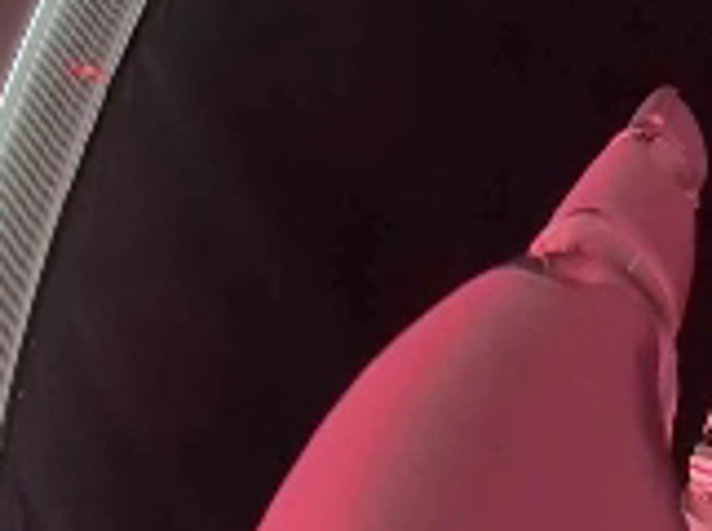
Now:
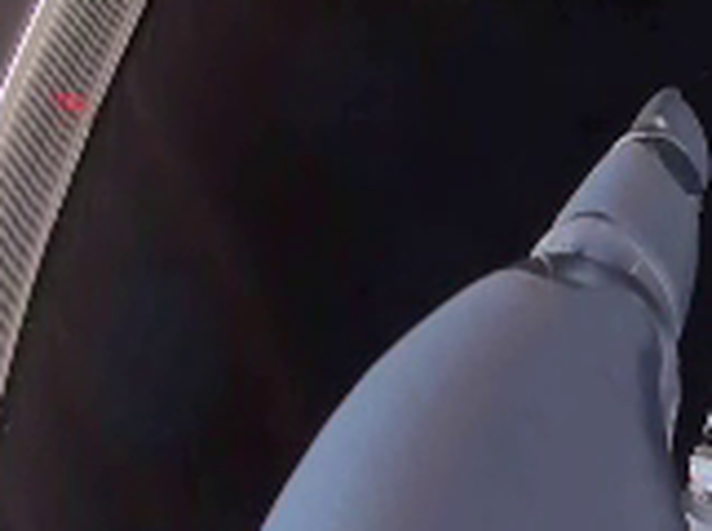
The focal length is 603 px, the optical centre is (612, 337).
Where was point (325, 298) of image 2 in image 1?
[342, 263]
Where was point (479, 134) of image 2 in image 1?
[495, 103]
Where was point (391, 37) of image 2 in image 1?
[407, 7]
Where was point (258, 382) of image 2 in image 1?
[275, 346]
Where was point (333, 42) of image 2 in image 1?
[349, 11]
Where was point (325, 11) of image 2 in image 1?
out of view
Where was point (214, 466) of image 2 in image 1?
[231, 429]
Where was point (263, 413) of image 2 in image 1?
[280, 376]
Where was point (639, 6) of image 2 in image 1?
out of view
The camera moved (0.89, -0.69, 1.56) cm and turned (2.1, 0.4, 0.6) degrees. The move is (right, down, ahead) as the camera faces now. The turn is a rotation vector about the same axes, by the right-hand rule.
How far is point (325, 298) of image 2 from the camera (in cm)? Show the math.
Match in image 1: (342, 263)
Lens distortion: too large to triangulate
Depth ~ 66.3 cm
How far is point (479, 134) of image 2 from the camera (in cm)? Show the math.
Match in image 1: (495, 103)
Lens distortion: too large to triangulate
Depth ~ 67.1 cm
